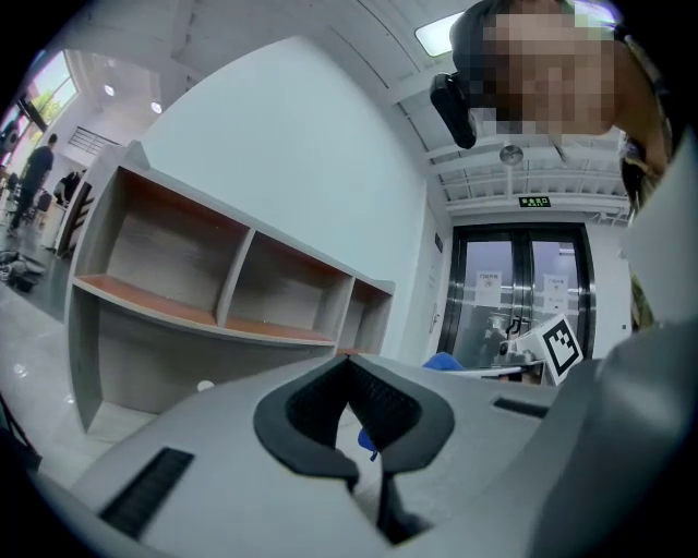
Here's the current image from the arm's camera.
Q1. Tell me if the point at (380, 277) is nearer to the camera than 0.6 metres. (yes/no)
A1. no

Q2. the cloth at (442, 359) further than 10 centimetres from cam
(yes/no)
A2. yes

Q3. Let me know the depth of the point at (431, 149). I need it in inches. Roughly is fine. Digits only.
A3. 53

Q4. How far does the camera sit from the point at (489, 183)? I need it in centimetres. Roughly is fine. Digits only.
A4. 145

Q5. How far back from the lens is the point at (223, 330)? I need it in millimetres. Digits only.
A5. 257

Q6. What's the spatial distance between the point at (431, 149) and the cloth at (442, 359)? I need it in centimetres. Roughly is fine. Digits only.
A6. 199

